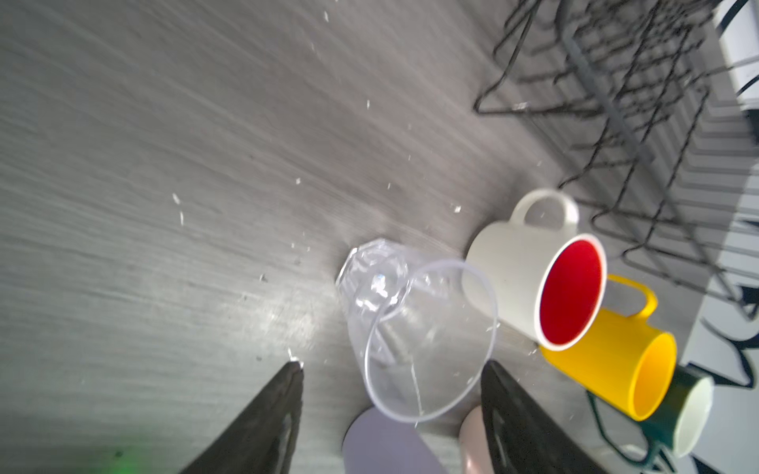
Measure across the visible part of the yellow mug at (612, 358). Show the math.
Physical span: about 10.8 cm
Opposite edges: (589, 391), (656, 297)
Apparent span = sqrt((656 - 589)^2 + (391 - 297)^2) = 115 px
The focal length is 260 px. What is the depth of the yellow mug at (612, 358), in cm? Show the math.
Depth = focal length * physical span / apparent span = 260 * 10.8 / 115 = 24.4 cm
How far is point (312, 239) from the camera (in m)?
0.191
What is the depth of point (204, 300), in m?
0.168
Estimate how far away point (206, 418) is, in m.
0.179
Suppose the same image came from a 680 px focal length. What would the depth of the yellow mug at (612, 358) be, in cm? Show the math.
Depth = focal length * physical span / apparent span = 680 * 10.8 / 115 = 63.9 cm
